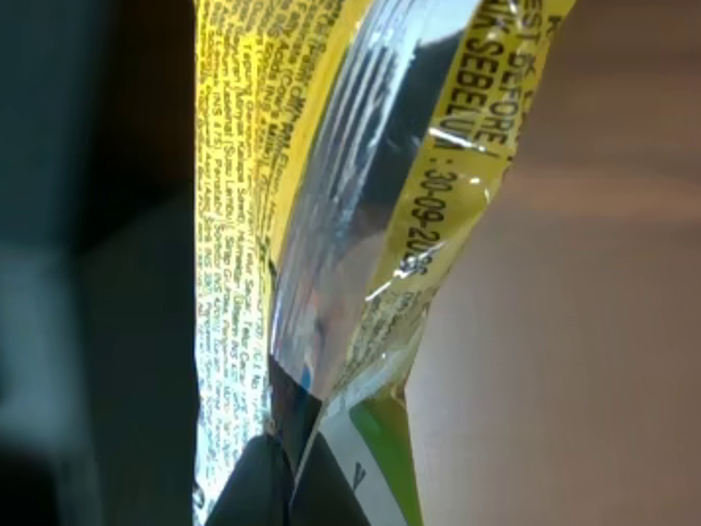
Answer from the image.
Query: Find out if point (529, 130) is farther than 10cm from the camera
a: No
b: Yes
Result: b
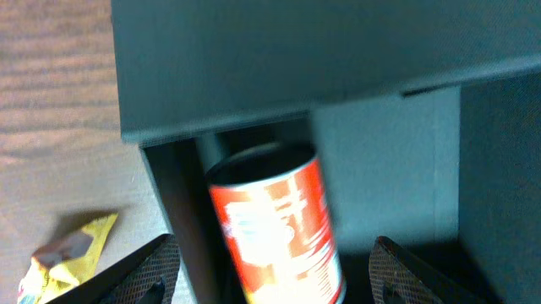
Query: Find out if point (458, 249) is farther than 16cm from the camera
a: Yes
b: No
Result: a
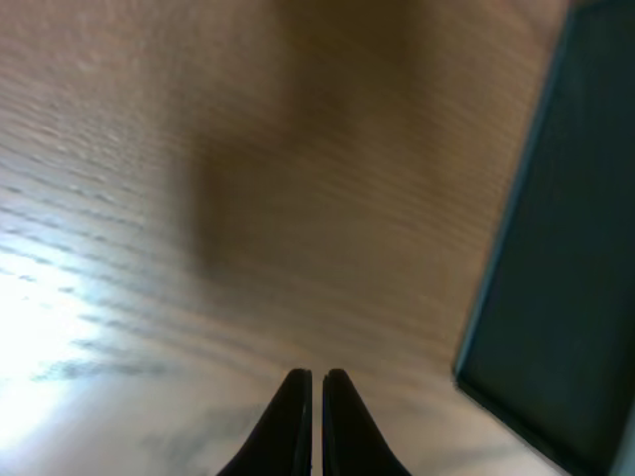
Query: Find out if point (122, 364) is farther than 30cm from the camera
a: Yes
b: No
Result: b
